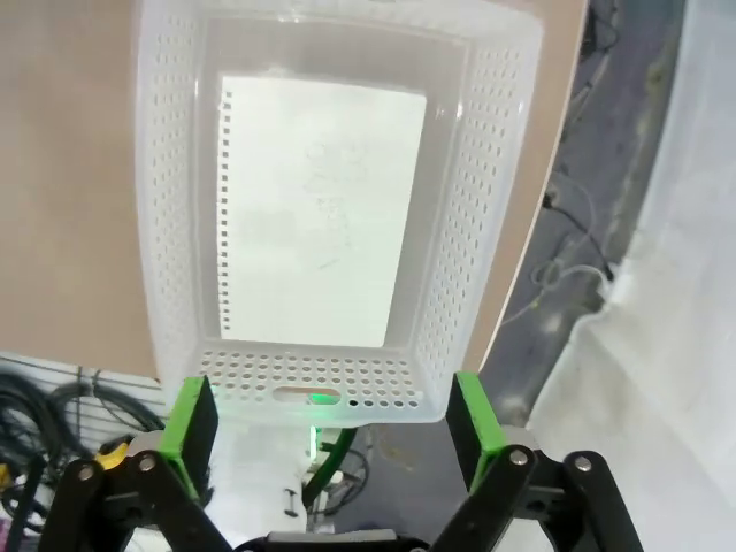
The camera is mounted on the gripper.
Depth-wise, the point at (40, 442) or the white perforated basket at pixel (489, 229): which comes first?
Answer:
the white perforated basket at pixel (489, 229)
